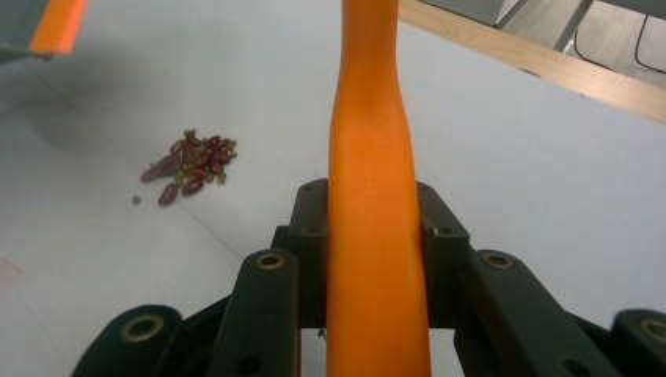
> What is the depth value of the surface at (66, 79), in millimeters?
296 millimeters.
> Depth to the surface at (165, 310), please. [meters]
0.061 meters.
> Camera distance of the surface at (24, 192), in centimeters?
22.4 centimeters.
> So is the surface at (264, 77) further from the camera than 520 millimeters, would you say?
No.
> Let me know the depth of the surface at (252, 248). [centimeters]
20.4 centimeters.
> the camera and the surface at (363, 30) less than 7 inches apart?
Yes.
